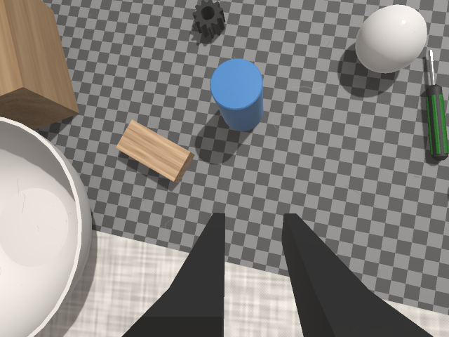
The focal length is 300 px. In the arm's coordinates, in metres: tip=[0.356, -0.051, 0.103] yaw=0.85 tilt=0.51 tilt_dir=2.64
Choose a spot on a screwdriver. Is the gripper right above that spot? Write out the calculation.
Screwdriver: pixel (436, 117)
Where the gripper would land: (260, 211)
Error right in the picture ≈ 0.145 m
Error up in the picture ≈ 0.080 m
Picture right, in the arm's axes = (cos(yaw), sin(yaw)) = (cos(0.85), sin(0.85)) = (0.660, 0.751)
Picture up, in the arm's axes = (-sin(yaw), cos(yaw)) = (-0.751, 0.660)
Move = error right × picture right + error up × picture up = 0.145 × (0.660, 0.751) + 0.080 × (-0.751, 0.660) = (0.036, 0.162) m
Target = tip + move = (0.356, -0.051) + (0.036, 0.162) = (0.392, 0.111) m
Length of the move = √(0.036² + 0.162²) = 0.166 m
Lined up (within 0.02 m)? 0.166 ≥ 0.02, so no
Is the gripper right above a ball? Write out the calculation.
Ball: pixel (391, 38)
Where the gripper would land: (260, 211)
Error right in the picture ≈ 0.099 m
Error up in the picture ≈ 0.131 m
Picture right, in the arm's axes = (cos(yaw), sin(yaw)) = (cos(0.85), sin(0.85)) = (0.660, 0.751)
Picture up, in the arm's axes = (-sin(yaw), cos(yaw)) = (-0.751, 0.660)
Move = error right × picture right + error up × picture up = 0.099 × (0.660, 0.751) + 0.131 × (-0.751, 0.660) = (-0.033, 0.161) m
Target = tip + move = (0.356, -0.051) + (-0.033, 0.161) = (0.323, 0.110) m
Length of the move = √((-0.033)² + 0.161²) = 0.164 m
Lined up (within 0.02 m)? 0.164 ≥ 0.02, so no
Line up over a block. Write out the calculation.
Block: pixel (155, 152)
Where the gripper would land: (260, 211)
Error right in the picture ≈ -0.094 m
Error up in the picture ≈ 0.054 m
Picture right, in the arm's axes = (cos(yaw), sin(yaw)) = (cos(0.85), sin(0.85)) = (0.660, 0.751)
Picture up, in the arm's axes = (-sin(yaw), cos(yaw)) = (-0.751, 0.660)
Move = error right × picture right + error up × picture up = -0.094 × (0.660, 0.751) + 0.054 × (-0.751, 0.660) = (-0.103, -0.035) m
Target = tip + move = (0.356, -0.051) + (-0.103, -0.035) = (0.253, -0.086) m
Length of the move = √((-0.103)² + (-0.035)²) = 0.109 m
Already lined up (within 0.02 m)? 0.109 ≥ 0.02, so no
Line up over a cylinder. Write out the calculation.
Cylinder: pixel (238, 93)
Where the gripper would land: (260, 211)
Error right in the picture ≈ -0.014 m
Error up in the picture ≈ 0.086 m
Picture right, in the arm's axes = (cos(yaw), sin(yaw)) = (cos(0.85), sin(0.85)) = (0.660, 0.751)
Picture up, in the arm's axes = (-sin(yaw), cos(yaw)) = (-0.751, 0.660)
Move = error right × picture right + error up × picture up = -0.014 × (0.660, 0.751) + 0.086 × (-0.751, 0.660) = (-0.074, 0.046) m
Target = tip + move = (0.356, -0.051) + (-0.074, 0.046) = (0.282, -0.005) m
Length of the move = √((-0.074)² + 0.046²) = 0.087 m
Already lined up (within 0.02 m)? 0.087 ≥ 0.02, so no
